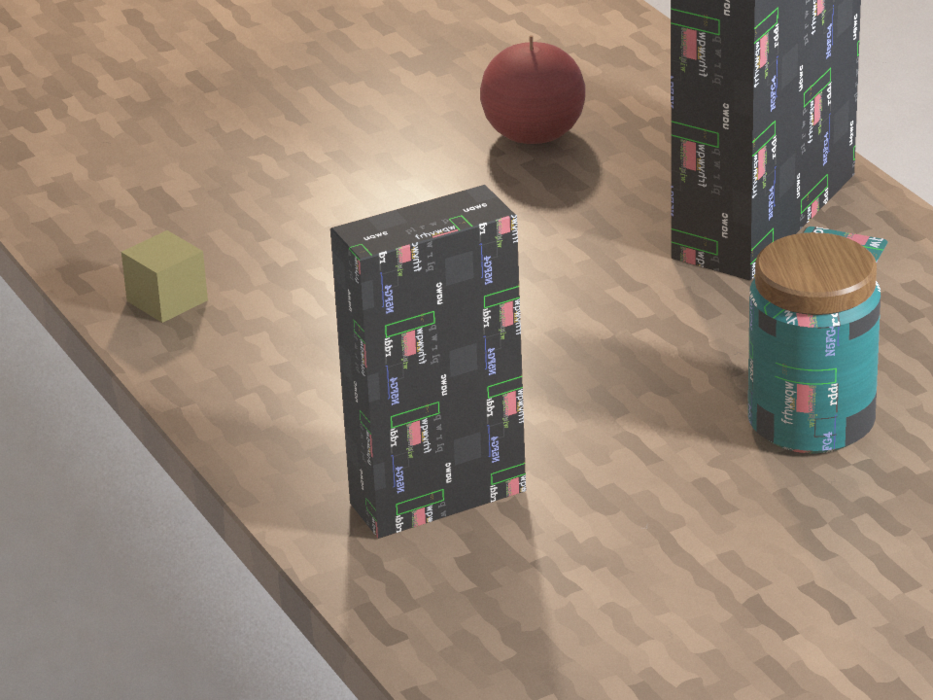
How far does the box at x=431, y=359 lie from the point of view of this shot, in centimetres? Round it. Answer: Estimated at 167 centimeters.
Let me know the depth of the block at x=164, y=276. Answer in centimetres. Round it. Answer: I'd estimate 190 centimeters.
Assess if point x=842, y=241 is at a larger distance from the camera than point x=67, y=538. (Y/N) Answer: N
